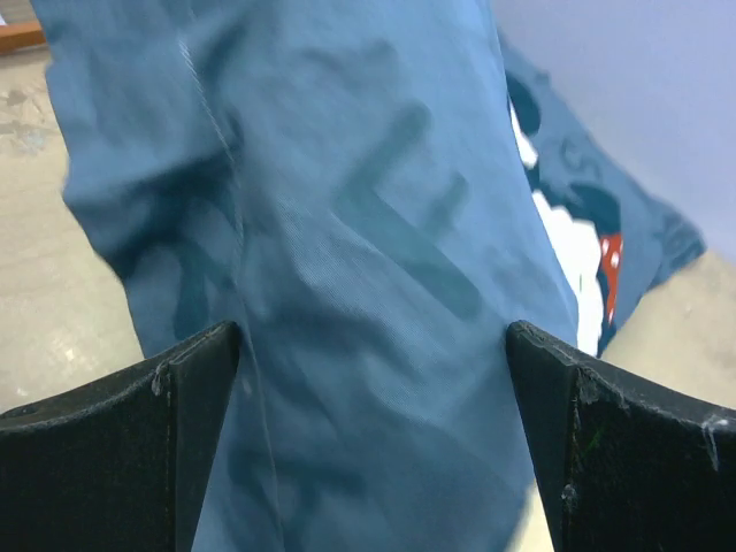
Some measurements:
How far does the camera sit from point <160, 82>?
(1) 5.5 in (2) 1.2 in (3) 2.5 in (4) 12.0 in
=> 1
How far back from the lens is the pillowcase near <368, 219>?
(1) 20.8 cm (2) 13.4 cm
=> 2
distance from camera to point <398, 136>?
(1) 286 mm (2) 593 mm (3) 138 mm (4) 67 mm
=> 3
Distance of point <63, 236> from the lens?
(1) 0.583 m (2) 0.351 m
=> 2
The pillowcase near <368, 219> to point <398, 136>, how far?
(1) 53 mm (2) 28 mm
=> 2
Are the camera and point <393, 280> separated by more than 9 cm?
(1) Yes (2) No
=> 1
